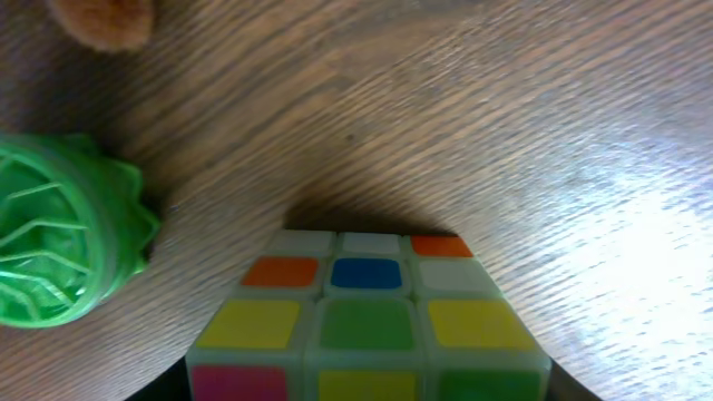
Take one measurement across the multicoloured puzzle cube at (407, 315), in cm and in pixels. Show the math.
Physical size ≈ 5.6 cm
Opposite edges: (215, 315), (516, 315)
Apparent size = 516 - 215 = 301 px
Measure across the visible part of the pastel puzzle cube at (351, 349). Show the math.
Physical size ≈ 1.9 cm
Opposite edges: (308, 349), (422, 349)
Apparent size = 422 - 308 = 114 px
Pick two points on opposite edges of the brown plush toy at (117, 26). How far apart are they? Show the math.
Physical size ≈ 2.5 cm
Opposite edges: (62, 26), (152, 26)
Apparent size = 152 - 62 = 90 px
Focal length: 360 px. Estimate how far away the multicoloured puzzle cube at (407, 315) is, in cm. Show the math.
Distance from the camera = focal length × physical size / apparent size = 360 × 5.6 / 301 = 6.7 cm
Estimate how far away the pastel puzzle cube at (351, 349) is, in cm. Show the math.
Distance from the camera = focal length × physical size / apparent size = 360 × 1.9 / 114 = 6.0 cm
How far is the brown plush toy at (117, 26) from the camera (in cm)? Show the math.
Distance from the camera = focal length × physical size / apparent size = 360 × 2.5 / 90 = 10.0 cm
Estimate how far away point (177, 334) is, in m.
0.123
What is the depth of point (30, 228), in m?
0.086
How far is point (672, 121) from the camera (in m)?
0.096
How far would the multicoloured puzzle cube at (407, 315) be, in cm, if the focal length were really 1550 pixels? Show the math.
Distance from the camera = focal length × physical size / apparent size = 1550 × 5.6 / 301 = 28.8 cm
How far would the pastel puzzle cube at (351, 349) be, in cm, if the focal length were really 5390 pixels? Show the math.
Distance from the camera = focal length × physical size / apparent size = 5390 × 1.9 / 114 = 89.8 cm
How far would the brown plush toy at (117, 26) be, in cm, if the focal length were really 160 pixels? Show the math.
Distance from the camera = focal length × physical size / apparent size = 160 × 2.5 / 90 = 4.4 cm
